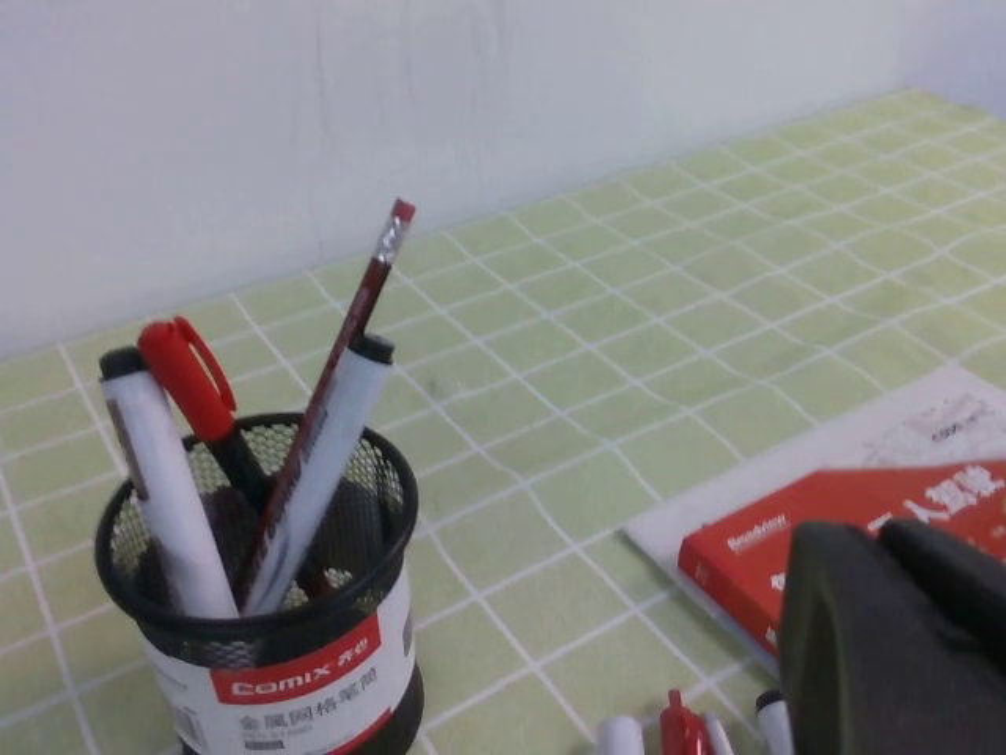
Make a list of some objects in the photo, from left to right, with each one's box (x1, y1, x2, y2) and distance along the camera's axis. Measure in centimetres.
1. black mesh pen holder: [96, 414, 423, 755], 26.9 cm
2. white marker: [99, 348, 239, 618], 27.8 cm
3. red pen: [138, 316, 330, 596], 27.4 cm
4. dark red pencil: [239, 198, 415, 602], 29.3 cm
5. white marker: [242, 335, 393, 617], 28.5 cm

